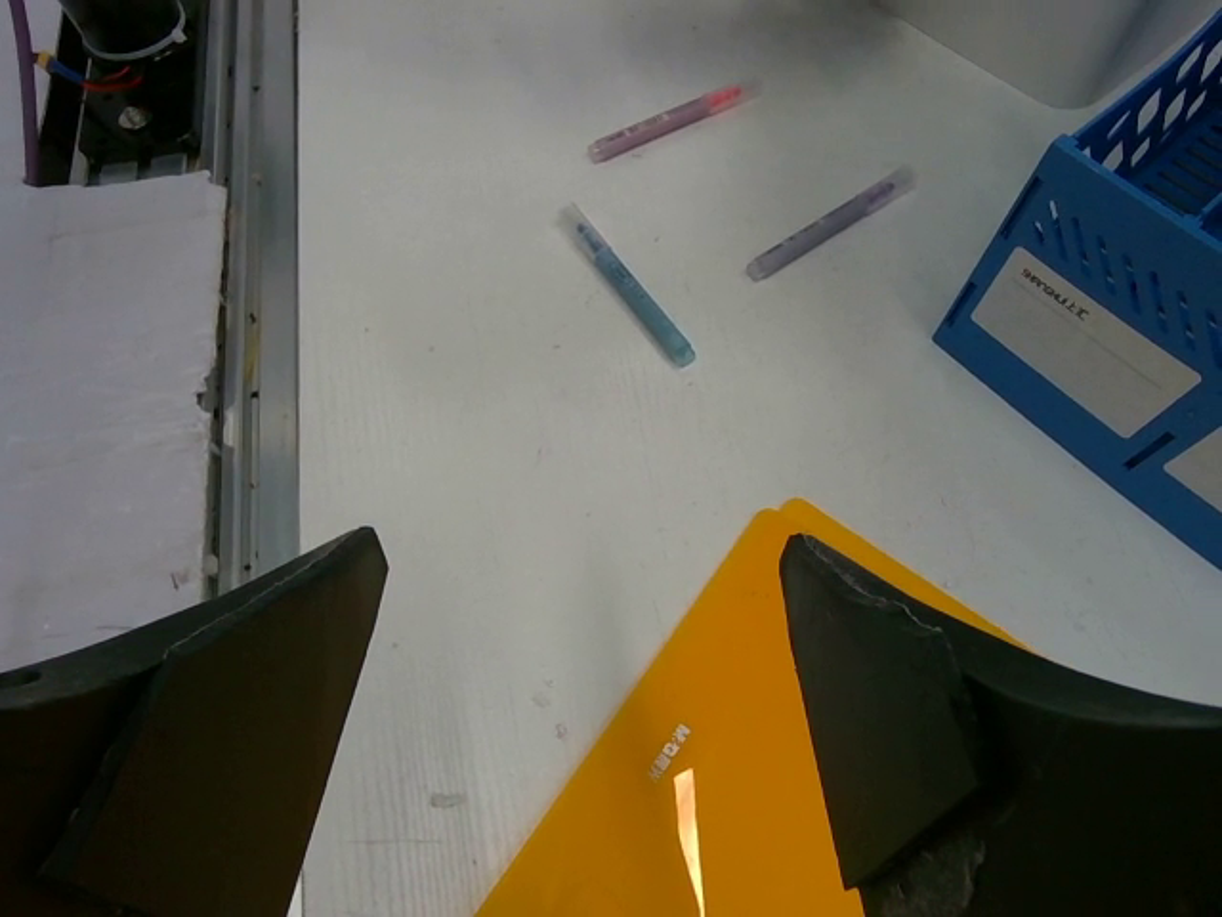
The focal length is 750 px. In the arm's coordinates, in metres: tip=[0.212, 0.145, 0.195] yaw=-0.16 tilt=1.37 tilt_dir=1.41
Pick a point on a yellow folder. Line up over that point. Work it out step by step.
Yellow folder: at (690, 812)
Going straight down, the gripper lands at: (591, 710)
Error right in the picture ≈ 0.040 m
Error up in the picture ≈ -0.039 m
Picture right, in the arm's axes = (cos(yaw), sin(yaw)) = (cos(-0.16), sin(-0.16)) = (0.987, -0.159)
Picture up, in the arm's axes = (-sin(yaw), cos(yaw)) = (0.159, 0.987)
Move = error right * picture right + error up * picture up = 0.040 * (0.987, -0.159) + (-0.039) * (0.159, 0.987) = (0.033, -0.045) m
New position = tip + move = (0.212, 0.145) + (0.033, -0.045) = (0.245, 0.100) m
Length of the move = sqrt(0.033^2 + (-0.045)^2) = 0.056 m
Lined up to begin with (within 0.02 m)? 0.056 >= 0.02, so no
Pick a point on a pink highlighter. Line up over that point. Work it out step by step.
Pink highlighter: at (728, 96)
Going straight down, the gripper lands at: (591, 710)
Error right in the picture ≈ 0.077 m
Error up in the picture ≈ 0.370 m
Picture right, in the arm's axes = (cos(yaw), sin(yaw)) = (cos(-0.16), sin(-0.16)) = (0.987, -0.159)
Picture up, in the arm's axes = (-sin(yaw), cos(yaw)) = (0.159, 0.987)
Move = error right * picture right + error up * picture up = 0.077 * (0.987, -0.159) + 0.370 * (0.159, 0.987) = (0.135, 0.353) m
New position = tip + move = (0.212, 0.145) + (0.135, 0.353) = (0.347, 0.498) m
Length of the move = sqrt(0.135^2 + 0.353^2) = 0.378 m
Lined up to begin with (within 0.02 m)? 0.378 >= 0.02, so no
